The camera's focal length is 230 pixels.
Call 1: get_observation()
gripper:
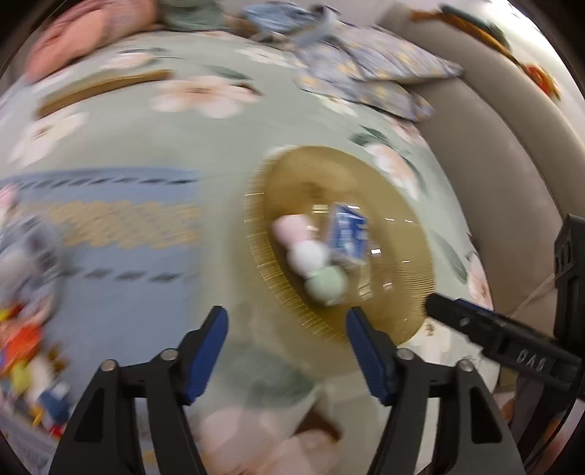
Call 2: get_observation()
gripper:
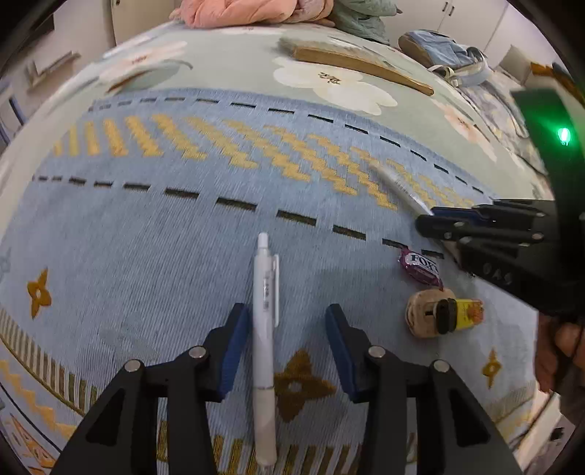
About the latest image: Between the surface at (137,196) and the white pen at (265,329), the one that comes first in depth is the white pen at (265,329).
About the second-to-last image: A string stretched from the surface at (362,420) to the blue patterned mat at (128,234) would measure 332 millimeters.
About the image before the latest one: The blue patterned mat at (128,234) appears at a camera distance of 188 millimeters.
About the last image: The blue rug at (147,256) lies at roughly 117 millimeters from the camera.
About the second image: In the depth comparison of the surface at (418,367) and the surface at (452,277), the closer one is the surface at (418,367).
